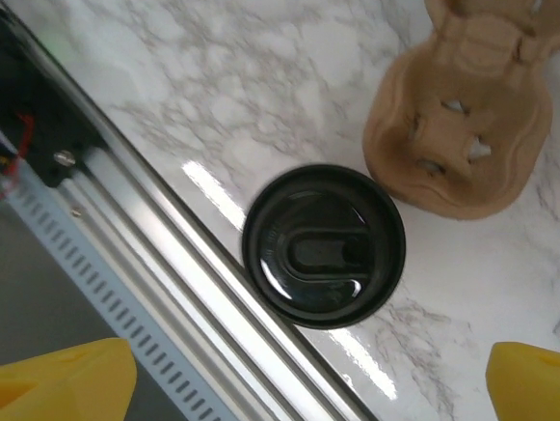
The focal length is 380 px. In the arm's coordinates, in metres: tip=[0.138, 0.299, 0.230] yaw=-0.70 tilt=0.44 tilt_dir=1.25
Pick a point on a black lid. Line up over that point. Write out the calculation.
Black lid: at (289, 220)
Where the gripper would land: (344, 281)
Offset right in the image ≈ -0.029 m
Offset up in the image ≈ 0.029 m
Image right, in the arm's axes = (cos(yaw), sin(yaw)) = (cos(-0.70), sin(-0.70)) = (0.765, -0.644)
Image up, in the arm's axes = (-sin(yaw), cos(yaw)) = (0.644, 0.765)
Move = offset right * image right + offset up * image up = -0.029 * (0.765, -0.644) + 0.029 * (0.644, 0.765) = (-0.004, 0.041) m
Goal = tip + move = (0.138, 0.299) + (-0.004, 0.041) = (0.134, 0.340) m
Length of the move = sqrt((-0.004)^2 + 0.041^2) = 0.041 m
Lined up before moving (within 0.02 m)? 0.041 >= 0.02, so no
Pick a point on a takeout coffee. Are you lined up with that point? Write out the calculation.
Takeout coffee: at (323, 246)
Where the gripper would land: (344, 281)
Offset right in the image ≈ -0.011 m
Offset up in the image ≈ 0.017 m
Image right, in the arm's axes = (cos(yaw), sin(yaw)) = (cos(-0.70), sin(-0.70)) = (0.765, -0.644)
Image up, in the arm's axes = (-sin(yaw), cos(yaw)) = (0.644, 0.765)
Move = offset right * image right + offset up * image up = -0.011 * (0.765, -0.644) + 0.017 * (0.644, 0.765) = (0.003, 0.020) m
Goal = tip + move = (0.138, 0.299) + (0.003, 0.020) = (0.141, 0.319) m
Length of the move = sqrt(0.003^2 + 0.020^2) = 0.02022 m
Lined up (within 0.02 m)? 0.02022 >= 0.02, so no
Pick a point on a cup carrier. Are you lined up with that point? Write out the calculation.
Cup carrier: at (464, 114)
Where the gripper would land: (344, 281)
Offset right in the image ≈ 0.076 m
Offset up in the image ≈ 0.102 m
Image right, in the arm's axes = (cos(yaw), sin(yaw)) = (cos(-0.70), sin(-0.70)) = (0.765, -0.644)
Image up, in the arm's axes = (-sin(yaw), cos(yaw)) = (0.644, 0.765)
Move = offset right * image right + offset up * image up = 0.076 * (0.765, -0.644) + 0.102 * (0.644, 0.765) = (0.124, 0.029) m
Goal = tip + move = (0.138, 0.299) + (0.124, 0.029) = (0.262, 0.328) m
Length of the move = sqrt(0.124^2 + 0.029^2) = 0.127 m
Lined up (within 0.02 m)? 0.127 >= 0.02, so no
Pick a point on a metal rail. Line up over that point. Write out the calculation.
Metal rail: at (116, 238)
Where the gripper would land: (344, 281)
Offset right in the image ≈ -0.222 m
Offset up in the image ≈ 0.005 m
Image right, in the arm's axes = (cos(yaw), sin(yaw)) = (cos(-0.70), sin(-0.70)) = (0.765, -0.644)
Image up, in the arm's axes = (-sin(yaw), cos(yaw)) = (0.644, 0.765)
Move = offset right * image right + offset up * image up = -0.222 * (0.765, -0.644) + 0.005 * (0.644, 0.765) = (-0.167, 0.147) m
Goal = tip + move = (0.138, 0.299) + (-0.167, 0.147) = (-0.029, 0.446) m
Length of the move = sqrt((-0.167)^2 + 0.147^2) = 0.222 m
Lined up before moving (within 0.02 m)? 0.222 >= 0.02, so no
